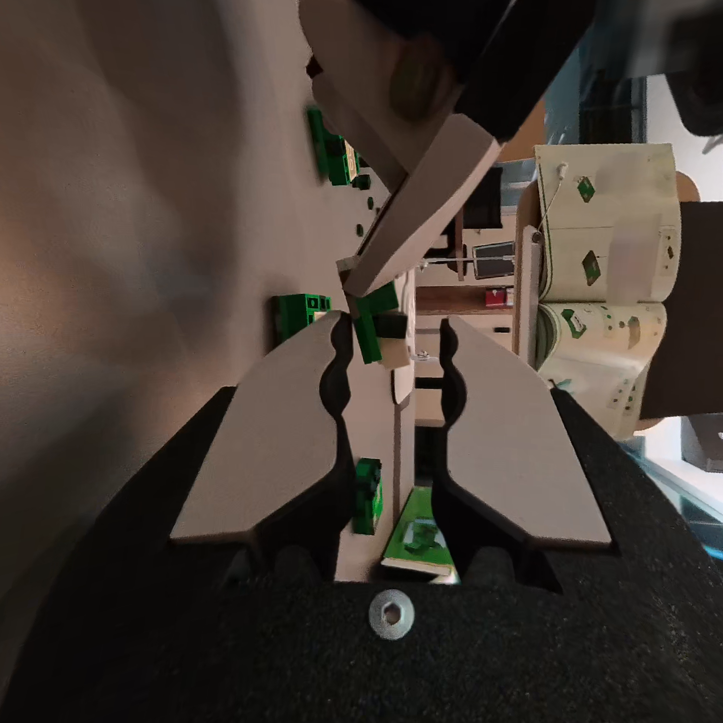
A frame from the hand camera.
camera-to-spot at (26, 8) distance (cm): 8.1
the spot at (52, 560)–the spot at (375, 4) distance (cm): 14.4
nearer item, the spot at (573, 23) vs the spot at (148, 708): spot at (148, 708)
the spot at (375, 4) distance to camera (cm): 8.8
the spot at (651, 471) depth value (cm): 327.5
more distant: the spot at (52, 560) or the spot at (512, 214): spot at (512, 214)
